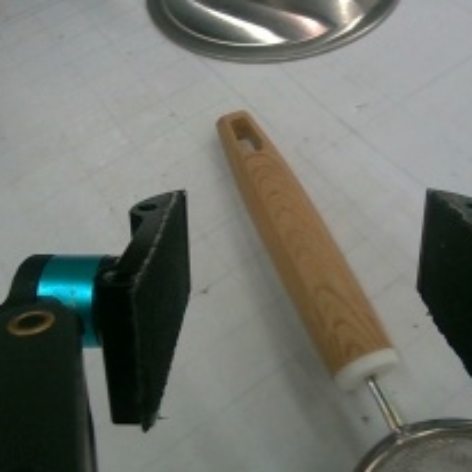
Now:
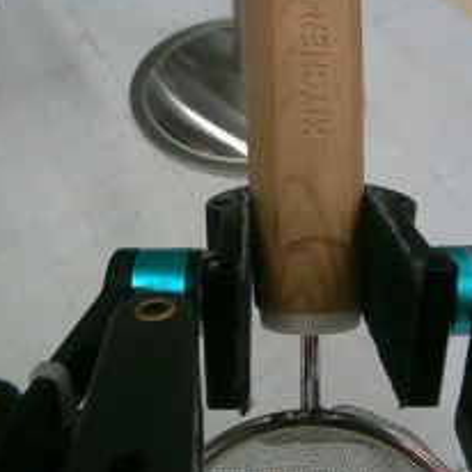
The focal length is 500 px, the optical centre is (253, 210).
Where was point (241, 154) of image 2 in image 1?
[273, 40]
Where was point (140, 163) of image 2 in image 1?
[168, 65]
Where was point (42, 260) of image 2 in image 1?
[76, 172]
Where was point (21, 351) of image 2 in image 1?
hidden
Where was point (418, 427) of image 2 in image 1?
out of view
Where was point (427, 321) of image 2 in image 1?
on the gripper
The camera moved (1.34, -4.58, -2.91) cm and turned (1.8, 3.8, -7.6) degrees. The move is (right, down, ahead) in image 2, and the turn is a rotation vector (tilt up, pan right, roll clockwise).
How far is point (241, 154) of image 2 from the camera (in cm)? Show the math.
Match in image 1: (273, 40)
Lens distortion: small
With the camera's turn undone = (273, 40) rotated by (-1.8, -3.8, 7.6) degrees = (261, 59)
Shift in y = 59 - 154 = -95 px
Pixels from centre = 59 - 210 = -151 px
Depth = (focal length * move down - pixels from centre * move ahead) / shift = (500 * (-4.58) - (-151) * (-2.91)) / (-95) = (-2290 - 439.41) / (-95) = -2729.41 / (-95) = 28.7 cm
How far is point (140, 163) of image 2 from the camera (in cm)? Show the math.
Match in image 1: (168, 65)
Lens distortion: small
With the camera's turn undone = (168, 65) rotated by (-1.8, -3.8, 7.6) degrees = (154, 68)
Shift in y = 68 - 163 = -95 px
Pixels from centre = 68 - 210 = -142 px
Depth = (focal length * move down - pixels from centre * move ahead) / shift = (500 * (-4.58) - (-142) * (-2.91)) / (-95) = (-2290 - 413.22) / (-95) = -2703.22 / (-95) = 28.5 cm
